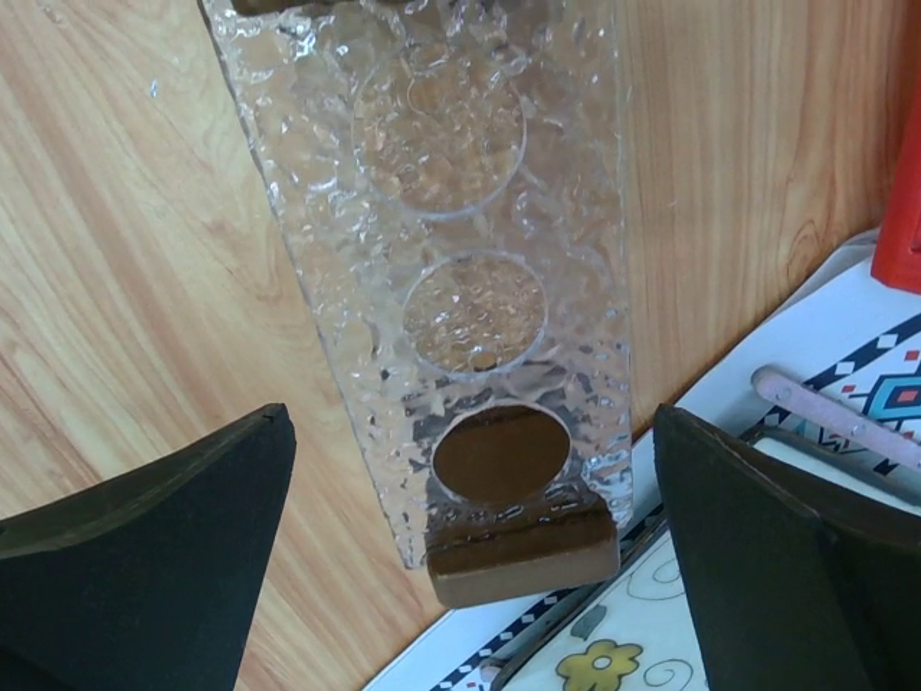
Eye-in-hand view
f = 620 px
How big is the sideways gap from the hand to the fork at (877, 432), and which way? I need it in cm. Should be 18.3 centimetres right.
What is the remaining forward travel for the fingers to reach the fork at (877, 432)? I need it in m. Approximately 0.061 metres.
